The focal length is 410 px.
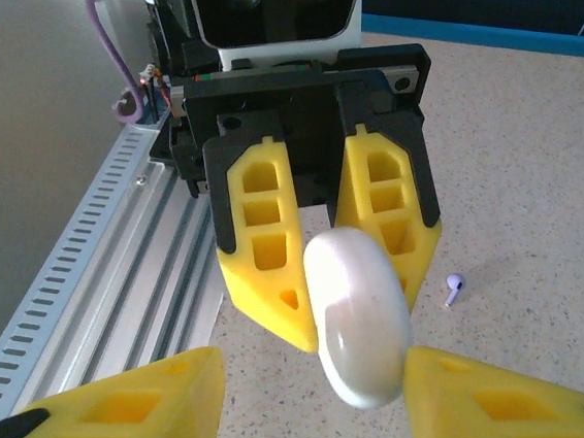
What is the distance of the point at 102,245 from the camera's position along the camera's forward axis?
1.301 feet

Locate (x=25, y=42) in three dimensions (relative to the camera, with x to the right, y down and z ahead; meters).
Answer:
(-0.390, -0.259, 0.600)

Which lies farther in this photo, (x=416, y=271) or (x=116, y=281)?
(x=116, y=281)

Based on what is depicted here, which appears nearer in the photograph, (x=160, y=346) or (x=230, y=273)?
(x=230, y=273)

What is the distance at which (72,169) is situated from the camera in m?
0.456

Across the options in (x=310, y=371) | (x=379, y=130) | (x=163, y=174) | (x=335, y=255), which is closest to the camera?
(x=335, y=255)

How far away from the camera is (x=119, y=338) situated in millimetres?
343

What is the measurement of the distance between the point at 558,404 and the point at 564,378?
33.7 centimetres

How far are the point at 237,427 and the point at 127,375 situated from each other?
0.260m

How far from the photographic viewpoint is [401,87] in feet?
0.508

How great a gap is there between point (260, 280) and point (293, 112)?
63 mm

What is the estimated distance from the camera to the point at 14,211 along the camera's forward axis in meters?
0.420

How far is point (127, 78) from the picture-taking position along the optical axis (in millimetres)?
364

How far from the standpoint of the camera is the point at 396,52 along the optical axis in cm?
15.0

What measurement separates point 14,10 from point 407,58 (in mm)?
748

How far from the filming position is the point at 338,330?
0.332ft

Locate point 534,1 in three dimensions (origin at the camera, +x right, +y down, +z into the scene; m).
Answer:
(0.400, -0.359, 0.642)

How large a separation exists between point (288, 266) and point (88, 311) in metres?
0.305

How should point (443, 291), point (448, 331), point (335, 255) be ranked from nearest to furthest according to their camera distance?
point (335, 255) → point (448, 331) → point (443, 291)

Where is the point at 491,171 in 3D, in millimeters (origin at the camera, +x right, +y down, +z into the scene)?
(234, -56, 463)

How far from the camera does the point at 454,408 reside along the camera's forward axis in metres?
0.062

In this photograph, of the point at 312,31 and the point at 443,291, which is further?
the point at 443,291
